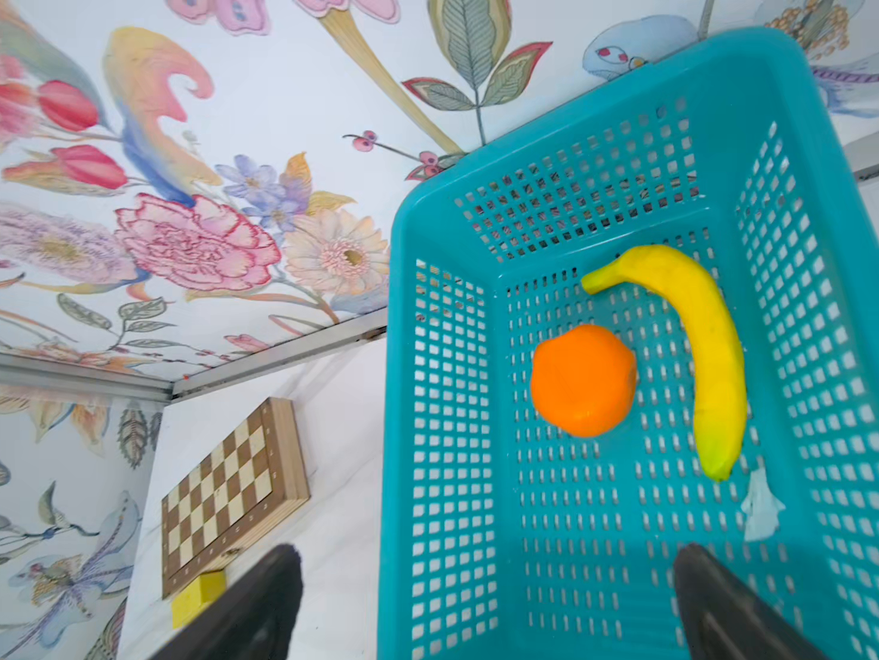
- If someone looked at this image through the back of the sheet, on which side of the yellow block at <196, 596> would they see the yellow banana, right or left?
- left
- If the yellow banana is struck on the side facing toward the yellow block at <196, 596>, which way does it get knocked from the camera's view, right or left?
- right
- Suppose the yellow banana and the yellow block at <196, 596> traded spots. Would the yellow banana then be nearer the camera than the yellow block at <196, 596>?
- no
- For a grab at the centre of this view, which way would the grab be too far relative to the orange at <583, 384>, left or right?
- left
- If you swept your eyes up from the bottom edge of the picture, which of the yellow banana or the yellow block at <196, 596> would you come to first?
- the yellow block
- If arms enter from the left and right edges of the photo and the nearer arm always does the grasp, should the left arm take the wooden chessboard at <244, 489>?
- yes
